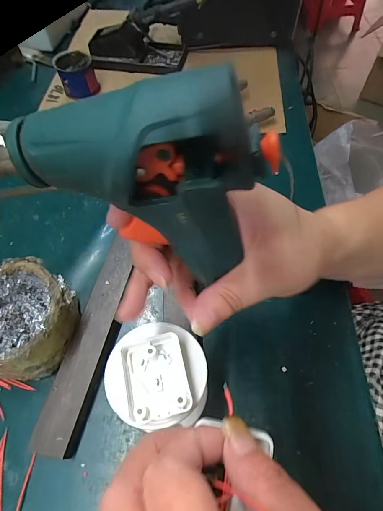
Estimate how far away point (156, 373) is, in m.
0.190
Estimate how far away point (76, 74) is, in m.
0.422
